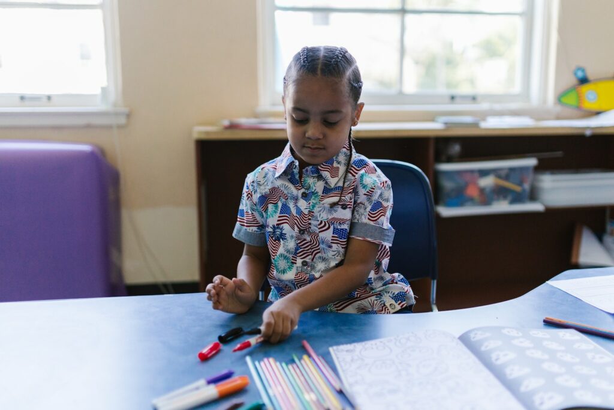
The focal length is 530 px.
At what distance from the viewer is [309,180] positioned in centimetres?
106

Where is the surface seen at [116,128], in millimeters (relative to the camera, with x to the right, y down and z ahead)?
(-824, -329, 2297)

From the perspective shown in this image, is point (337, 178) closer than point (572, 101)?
Yes

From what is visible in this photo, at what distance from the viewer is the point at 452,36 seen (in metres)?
2.66

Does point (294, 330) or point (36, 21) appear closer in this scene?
point (294, 330)

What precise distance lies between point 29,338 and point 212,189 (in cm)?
167

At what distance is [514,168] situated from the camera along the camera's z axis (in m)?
2.37

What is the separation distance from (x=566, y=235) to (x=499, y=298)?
1.80ft

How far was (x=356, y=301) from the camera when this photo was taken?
1.08m

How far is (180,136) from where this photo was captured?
2340 millimetres

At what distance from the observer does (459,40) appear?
267 cm

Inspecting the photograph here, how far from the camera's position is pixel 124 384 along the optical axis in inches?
24.5

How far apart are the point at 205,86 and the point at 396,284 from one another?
1.51 meters

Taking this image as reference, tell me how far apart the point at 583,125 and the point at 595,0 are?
2.42 ft

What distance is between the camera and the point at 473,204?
7.59ft

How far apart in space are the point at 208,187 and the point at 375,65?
101 cm

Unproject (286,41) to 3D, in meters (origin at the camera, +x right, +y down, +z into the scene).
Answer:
(-0.09, -0.77, 2.50)

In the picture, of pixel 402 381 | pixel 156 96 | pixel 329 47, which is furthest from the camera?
pixel 156 96

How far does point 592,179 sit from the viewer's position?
2373mm

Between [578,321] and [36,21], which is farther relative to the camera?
[36,21]

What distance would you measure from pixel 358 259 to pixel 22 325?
57cm

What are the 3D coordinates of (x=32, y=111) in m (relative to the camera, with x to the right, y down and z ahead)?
(-1.15, -0.39, 2.23)

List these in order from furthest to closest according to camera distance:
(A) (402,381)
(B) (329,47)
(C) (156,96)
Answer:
(C) (156,96)
(B) (329,47)
(A) (402,381)
